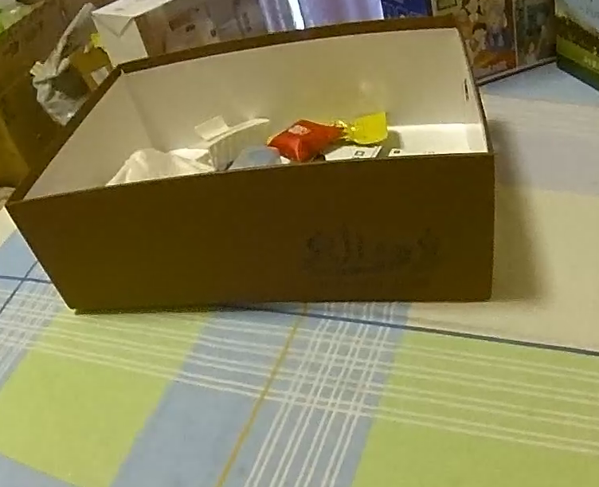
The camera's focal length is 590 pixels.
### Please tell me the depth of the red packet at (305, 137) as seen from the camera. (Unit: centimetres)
52.0cm

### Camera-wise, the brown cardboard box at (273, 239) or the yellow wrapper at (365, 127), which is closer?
The brown cardboard box

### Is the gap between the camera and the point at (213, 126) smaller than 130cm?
Yes

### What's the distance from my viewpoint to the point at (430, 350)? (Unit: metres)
0.388m

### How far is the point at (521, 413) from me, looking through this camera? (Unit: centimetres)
33.6cm

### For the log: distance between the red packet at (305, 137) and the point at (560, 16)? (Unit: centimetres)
36.6cm

